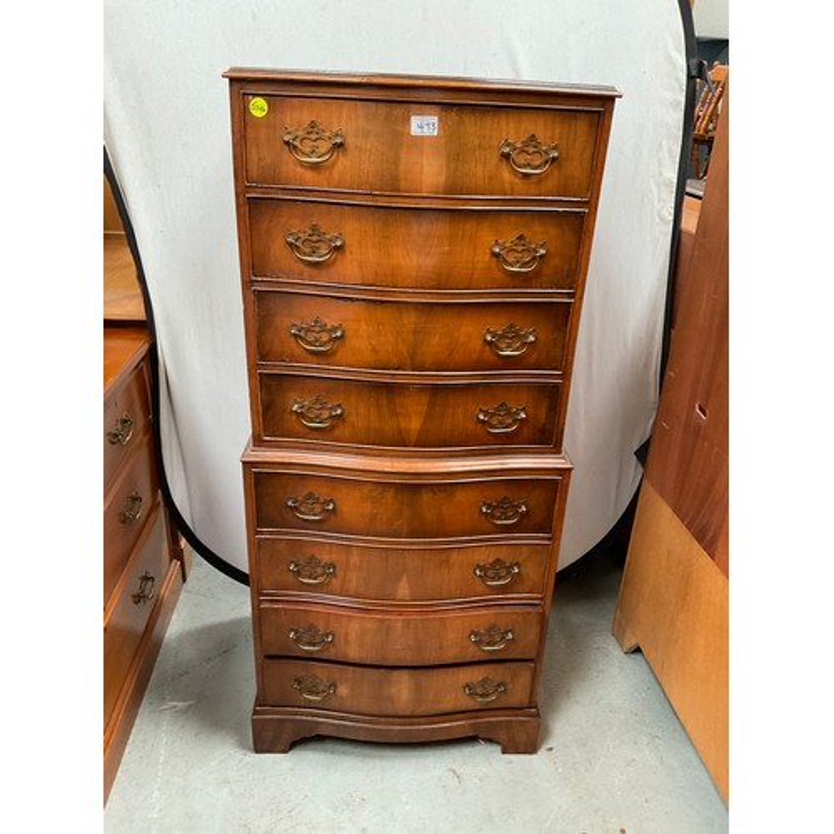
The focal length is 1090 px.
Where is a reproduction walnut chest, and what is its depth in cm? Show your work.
Location: (406, 394)
Opposite edges: (396, 739), (421, 79)
Apparent span = sqrt((421 - 396)^2 + (739 - 79)^2) = 660 px
Physical span: about 113.4 cm
Distance = focal length * physical span / apparent span = 1090 * 113.4 / 660 = 187.3 cm
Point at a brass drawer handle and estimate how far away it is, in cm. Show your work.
Location: (312, 142)
Opposite edges: (284, 142), (344, 144)
Apparent span = sqrt((344 - 284)^2 + (144 - 142)^2) = 60 px
Physical span: about 9.3 cm
Distance = focal length * physical span / apparent span = 1090 * 9.3 / 60 = 168.9 cm
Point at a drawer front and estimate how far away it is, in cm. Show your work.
Location: (419, 147)
Opposite edges: (246, 140), (596, 154)
Apparent span = sqrt((596 - 246)^2 + (154 - 140)^2) = 350 px
Physical span: about 54.7 cm
Distance = focal length * physical span / apparent span = 1090 * 54.7 / 350 = 170.4 cm
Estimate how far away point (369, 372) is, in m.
1.842
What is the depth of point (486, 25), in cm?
204.3
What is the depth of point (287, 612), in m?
2.025
